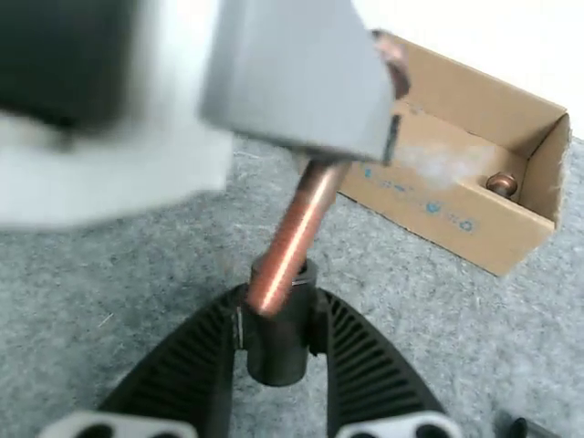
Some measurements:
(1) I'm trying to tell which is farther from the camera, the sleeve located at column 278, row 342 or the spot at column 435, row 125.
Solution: spot at column 435, row 125
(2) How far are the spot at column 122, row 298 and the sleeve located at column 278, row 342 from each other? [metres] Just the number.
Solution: 0.115
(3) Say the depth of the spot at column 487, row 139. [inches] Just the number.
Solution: 14.2
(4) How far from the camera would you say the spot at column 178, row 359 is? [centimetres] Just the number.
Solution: 9.1
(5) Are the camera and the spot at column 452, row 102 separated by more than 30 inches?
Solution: no
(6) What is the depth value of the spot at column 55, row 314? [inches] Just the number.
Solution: 7.3
